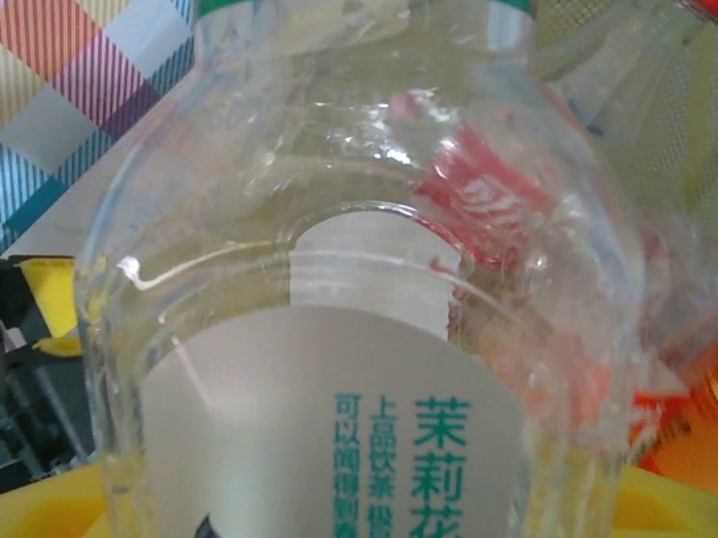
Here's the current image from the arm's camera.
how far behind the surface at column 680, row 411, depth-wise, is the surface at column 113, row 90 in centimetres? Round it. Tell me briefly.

By about 47 cm.

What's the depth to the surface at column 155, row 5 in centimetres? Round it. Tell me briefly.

Depth: 61 cm.

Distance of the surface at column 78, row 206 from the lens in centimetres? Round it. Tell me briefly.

Looks like 60 cm.

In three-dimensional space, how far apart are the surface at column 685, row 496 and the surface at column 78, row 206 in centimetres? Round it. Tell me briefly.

Looks like 66 cm.

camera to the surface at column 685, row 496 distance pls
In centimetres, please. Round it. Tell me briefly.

7 cm.

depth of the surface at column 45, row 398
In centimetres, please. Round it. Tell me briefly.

Around 23 cm.

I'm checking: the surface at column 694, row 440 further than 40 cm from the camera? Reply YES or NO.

NO.

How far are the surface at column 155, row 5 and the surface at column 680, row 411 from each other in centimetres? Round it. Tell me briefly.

67 cm

